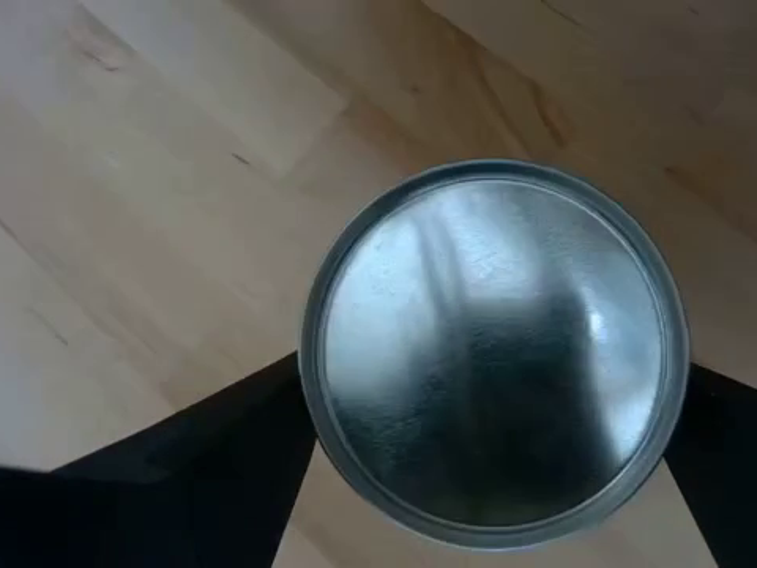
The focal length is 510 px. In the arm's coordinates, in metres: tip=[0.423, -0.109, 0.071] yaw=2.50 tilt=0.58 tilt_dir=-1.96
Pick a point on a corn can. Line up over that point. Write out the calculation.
Corn can: at (494, 347)
Going straight down, the gripper lands at: (497, 377)
Error right in the picture: about 0.001 m
Error up in the picture: about 0.005 m
Picture right, in the arm's axes = (cos(yaw), sin(yaw)) = (cos(2.50), sin(2.50)) = (-0.801, 0.598)
Picture up, in the arm's axes = (-sin(yaw), cos(yaw)) = (-0.598, -0.801)
Move = error right * picture right + error up * picture up = 0.001 * (-0.801, 0.598) + 0.005 * (-0.598, -0.801) = (-0.004, -0.003) m
New position = tip + move = (0.423, -0.109) + (-0.004, -0.003) = (0.419, -0.112) m
Distance to move = sqrt((-0.004)^2 + (-0.003)^2) = 0.005 m
Already lined up (within 0.02 m)? 0.005 < 0.02, so yes
